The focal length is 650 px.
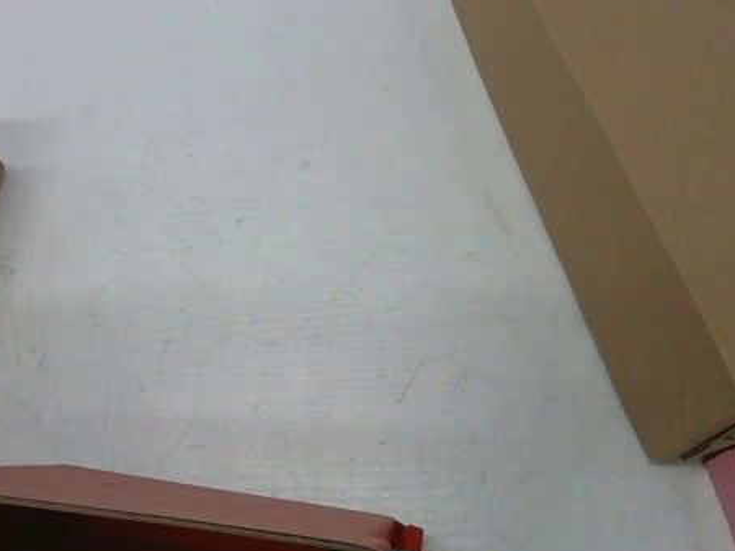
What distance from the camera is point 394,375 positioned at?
0.235 metres

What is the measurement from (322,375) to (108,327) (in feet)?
0.298

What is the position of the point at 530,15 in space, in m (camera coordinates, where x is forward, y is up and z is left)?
(0.239, 0.095, -0.059)

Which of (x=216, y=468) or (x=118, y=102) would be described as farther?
(x=118, y=102)

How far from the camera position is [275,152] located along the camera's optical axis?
0.293 meters

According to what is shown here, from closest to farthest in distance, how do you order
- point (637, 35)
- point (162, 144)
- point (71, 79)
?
point (637, 35) < point (162, 144) < point (71, 79)

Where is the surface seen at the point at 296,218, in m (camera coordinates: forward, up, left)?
(0.274, 0.024, 0.030)

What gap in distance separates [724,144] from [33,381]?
0.258m

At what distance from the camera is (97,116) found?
1.033ft

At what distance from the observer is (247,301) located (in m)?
0.257

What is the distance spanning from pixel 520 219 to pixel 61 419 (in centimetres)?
19.5

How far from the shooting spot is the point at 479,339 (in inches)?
9.41

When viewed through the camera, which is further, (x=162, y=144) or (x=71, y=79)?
(x=71, y=79)

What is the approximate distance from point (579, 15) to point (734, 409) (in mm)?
142

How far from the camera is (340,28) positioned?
32.7cm

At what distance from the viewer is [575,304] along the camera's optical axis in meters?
0.242

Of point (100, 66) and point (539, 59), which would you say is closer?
point (539, 59)

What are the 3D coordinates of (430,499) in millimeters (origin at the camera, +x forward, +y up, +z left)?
(212, -75, -21)

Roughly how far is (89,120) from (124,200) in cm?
5.6

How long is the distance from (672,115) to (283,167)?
15.8 centimetres

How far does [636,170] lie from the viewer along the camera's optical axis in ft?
0.634

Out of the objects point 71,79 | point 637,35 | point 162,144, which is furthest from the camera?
point 71,79

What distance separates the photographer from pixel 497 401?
226 millimetres
